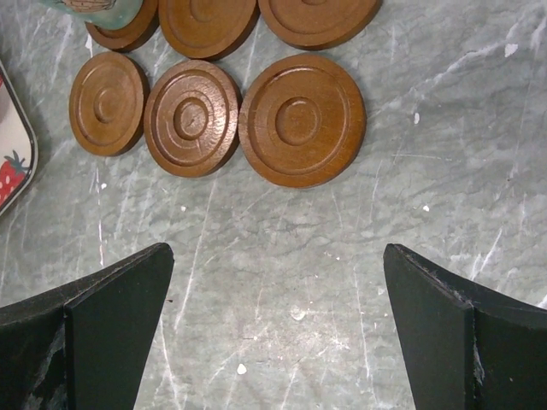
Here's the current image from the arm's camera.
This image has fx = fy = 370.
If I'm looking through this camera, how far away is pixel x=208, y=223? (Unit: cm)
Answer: Roughly 36cm from the viewpoint.
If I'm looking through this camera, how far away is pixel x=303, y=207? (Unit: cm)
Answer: Roughly 31cm from the viewpoint.
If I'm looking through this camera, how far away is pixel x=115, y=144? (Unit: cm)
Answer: Roughly 39cm from the viewpoint.
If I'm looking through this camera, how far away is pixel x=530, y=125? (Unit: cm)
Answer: Roughly 24cm from the viewpoint.
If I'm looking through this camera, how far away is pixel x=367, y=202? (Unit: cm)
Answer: Roughly 29cm from the viewpoint.
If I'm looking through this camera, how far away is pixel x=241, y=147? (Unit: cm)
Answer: Roughly 34cm from the viewpoint.
